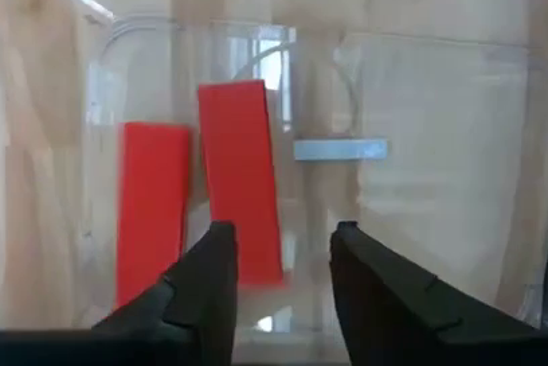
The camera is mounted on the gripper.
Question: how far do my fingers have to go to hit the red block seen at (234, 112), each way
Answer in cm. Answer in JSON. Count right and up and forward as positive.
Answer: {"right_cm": -1.5, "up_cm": 1.2, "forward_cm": 9.0}

